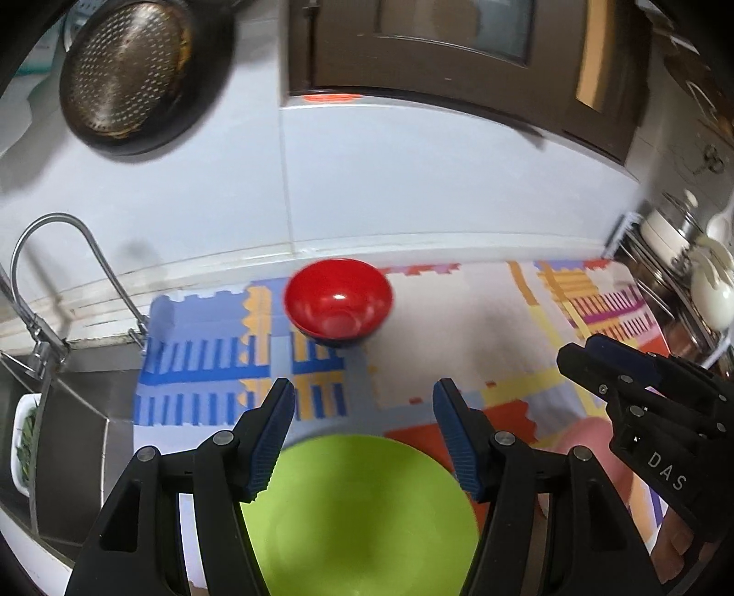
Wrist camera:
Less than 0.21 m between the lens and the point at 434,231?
nope
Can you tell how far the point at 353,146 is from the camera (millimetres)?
About 277 mm.
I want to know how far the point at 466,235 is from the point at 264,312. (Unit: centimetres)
approx 31.9 cm
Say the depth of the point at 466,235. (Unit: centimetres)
It's roughly 41.2 cm from the lens.
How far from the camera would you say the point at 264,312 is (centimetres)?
The depth is 35.4 cm.
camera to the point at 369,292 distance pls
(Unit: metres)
0.336 m.
